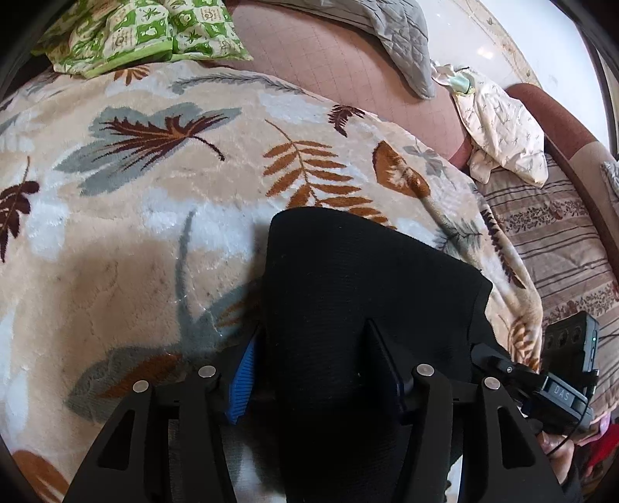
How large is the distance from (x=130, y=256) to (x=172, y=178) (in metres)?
0.05

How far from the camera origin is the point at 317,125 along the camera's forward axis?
0.698 ft

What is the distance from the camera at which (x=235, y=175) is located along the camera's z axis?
130 mm

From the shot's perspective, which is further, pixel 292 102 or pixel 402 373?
pixel 292 102

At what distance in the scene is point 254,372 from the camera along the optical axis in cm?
8.7

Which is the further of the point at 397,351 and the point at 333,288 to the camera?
the point at 333,288

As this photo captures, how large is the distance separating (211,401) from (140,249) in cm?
6.9

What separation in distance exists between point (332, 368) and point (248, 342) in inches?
1.41

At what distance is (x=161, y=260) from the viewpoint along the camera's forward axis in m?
0.09

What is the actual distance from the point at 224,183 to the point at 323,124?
0.493 feet

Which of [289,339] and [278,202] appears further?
[278,202]

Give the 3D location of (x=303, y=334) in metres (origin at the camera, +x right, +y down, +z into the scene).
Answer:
(-0.004, 0.028, 0.098)

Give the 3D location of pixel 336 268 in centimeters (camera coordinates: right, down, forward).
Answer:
(1.2, 0.1, 12.1)

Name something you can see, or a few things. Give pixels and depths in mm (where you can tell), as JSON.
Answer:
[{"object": "leaf-patterned blanket", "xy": [154, 186], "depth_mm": 101}, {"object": "cream patterned cloth", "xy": [502, 132]}, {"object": "striped cushion", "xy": [561, 239]}, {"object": "black pants", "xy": [364, 279]}]

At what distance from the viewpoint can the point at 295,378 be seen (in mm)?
89

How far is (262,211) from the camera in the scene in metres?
0.13

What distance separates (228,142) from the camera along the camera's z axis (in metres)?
0.14

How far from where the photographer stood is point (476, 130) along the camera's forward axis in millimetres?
443
